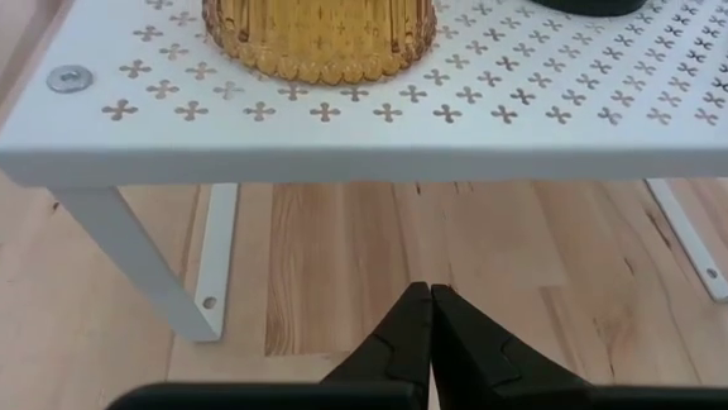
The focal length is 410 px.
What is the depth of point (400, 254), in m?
0.238
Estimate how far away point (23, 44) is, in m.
0.298
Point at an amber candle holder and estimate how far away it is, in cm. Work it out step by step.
Pixel: (333, 42)
Edges: (216, 42), (431, 42)
Span in pixels = 431 - 216 = 215 px
True span ≈ 5.9 cm
Depth = focal length * true span / span in pixels = 410 * 5.9 / 215 = 11.3 cm
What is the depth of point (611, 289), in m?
0.242
